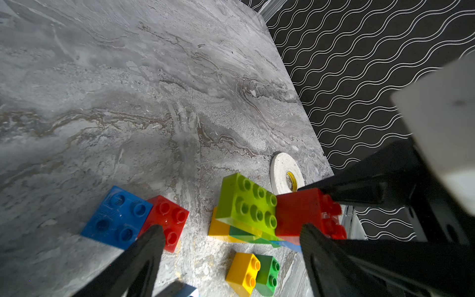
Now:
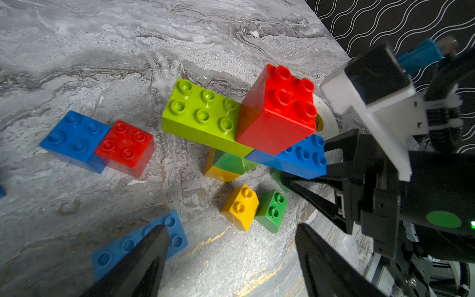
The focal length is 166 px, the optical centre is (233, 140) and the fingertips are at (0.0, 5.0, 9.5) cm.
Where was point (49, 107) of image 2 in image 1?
[62, 160]
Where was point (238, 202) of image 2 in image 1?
[249, 274]
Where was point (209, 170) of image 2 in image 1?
[220, 236]
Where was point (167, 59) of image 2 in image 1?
[186, 111]
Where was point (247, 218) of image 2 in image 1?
[252, 289]
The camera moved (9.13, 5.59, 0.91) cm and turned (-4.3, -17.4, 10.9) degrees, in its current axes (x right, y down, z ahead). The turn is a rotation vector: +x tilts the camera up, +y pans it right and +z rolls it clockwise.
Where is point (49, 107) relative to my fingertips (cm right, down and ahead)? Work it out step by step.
Same point in image 1: (62, 160)
Lens distortion: small
With the camera's turn undone = (62, 160) rotated by (4.3, 17.4, -10.9) degrees = (148, 166)
Shift in x = 148 − 49 = 99 px
Pixels from centre = 148 − 233 = -85 px
Depth = (focal length × move right − pixels from centre × move ahead) ÷ shift = (166 × 9.13 − (-85) × 0.91) ÷ 99 = (1515.58 − (-77.35)) ÷ 99 = 1592.93 ÷ 99 = 16.1 cm
Right of the camera ≈ -17.9 cm
Down from the camera ≈ -3.0 cm
From the fingertips = (right, down, depth) − fingertips = (-17.9, -3.0, 16.1) − (0.0, 5.0, 9.5) = (-17.9, -8.0, 6.6) cm
Would the fingertips close on that exact spot? no
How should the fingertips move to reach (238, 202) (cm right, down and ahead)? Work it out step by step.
Same point in image 1: (249, 274)
Lens distortion: small
With the camera's turn undone = (249, 274) rotated by (4.3, 17.4, -10.9) degrees = (326, 256)
Shift in x = 326 − 238 = 88 px
Pixels from centre = 326 − 233 = 93 px
Depth = (focal length × move right − pixels from centre × move ahead) ÷ shift = (166 × 9.13 − 93 × 0.91) ÷ 88 = (1515.58 − 84.63) ÷ 88 = 1430.95 ÷ 88 = 16.3 cm
Right of the camera ≈ 0.4 cm
Down from the camera ≈ 5.7 cm
From the fingertips = (right, down, depth) − fingertips = (0.4, 5.7, 16.3) − (0.0, 5.0, 9.5) = (0.4, 0.7, 6.8) cm
Would the fingertips close on that exact spot? no
